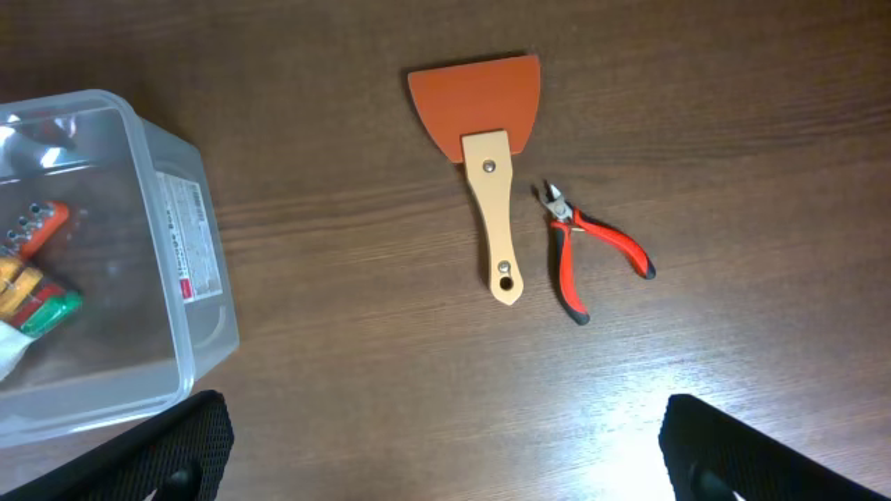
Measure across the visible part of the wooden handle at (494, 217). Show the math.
Actual size ≈ 12.8 cm
Edges: (484, 134), (505, 304)
Size in pixels = √((505 - 484)² + (304 - 134)²) = 171 px
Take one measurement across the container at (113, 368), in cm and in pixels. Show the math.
Actual size ≈ 18.0 cm
Edges: (119, 98), (119, 422)
Size in pixels = 422 - 98 = 324 px
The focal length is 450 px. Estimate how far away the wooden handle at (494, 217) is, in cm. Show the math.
Distance from the camera = focal length × actual size / size in pixels = 450 × 12.8 / 171 = 33.7 cm
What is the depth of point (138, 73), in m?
0.35
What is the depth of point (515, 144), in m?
0.34
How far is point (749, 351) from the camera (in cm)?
36.3
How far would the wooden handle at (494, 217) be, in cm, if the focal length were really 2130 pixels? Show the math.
Distance from the camera = focal length × actual size / size in pixels = 2130 × 12.8 / 171 = 159.4 cm
